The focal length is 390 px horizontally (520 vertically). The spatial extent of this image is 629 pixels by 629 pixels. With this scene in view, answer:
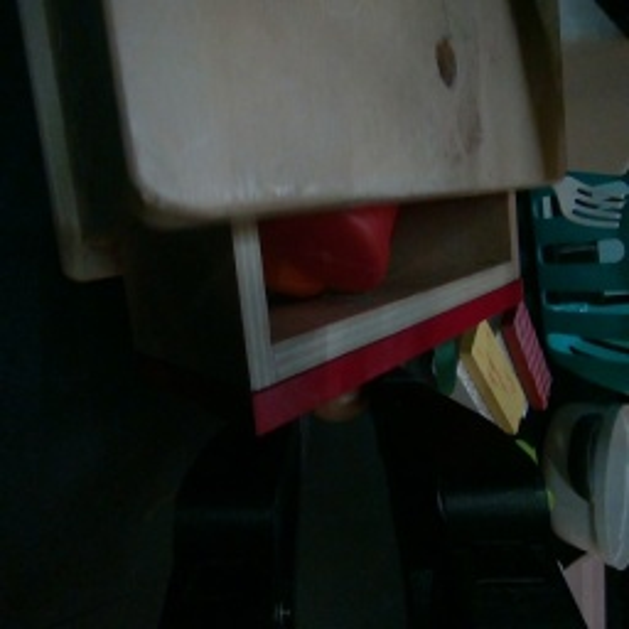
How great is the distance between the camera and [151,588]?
0.417 ft

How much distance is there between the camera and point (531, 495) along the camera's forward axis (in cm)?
7.2

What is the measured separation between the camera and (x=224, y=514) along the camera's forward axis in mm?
70

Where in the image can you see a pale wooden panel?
[293, 99]

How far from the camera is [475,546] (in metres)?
0.071
